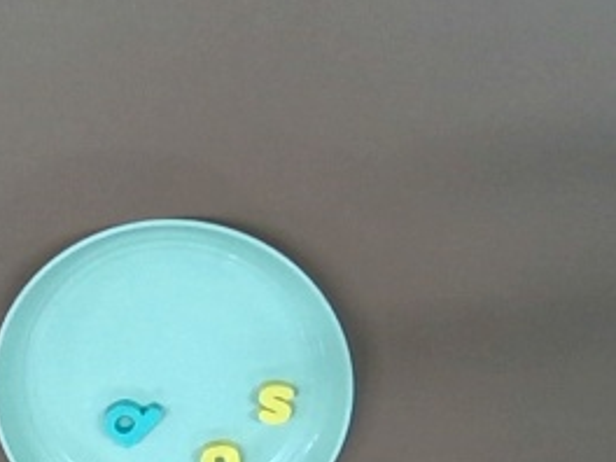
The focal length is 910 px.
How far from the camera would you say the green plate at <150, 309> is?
about 49.0 cm
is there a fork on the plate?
no, there isn't
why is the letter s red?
it isn't red, the letter s is yellow.
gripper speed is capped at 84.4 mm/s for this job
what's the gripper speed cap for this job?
84.4 mm/s
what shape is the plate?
round
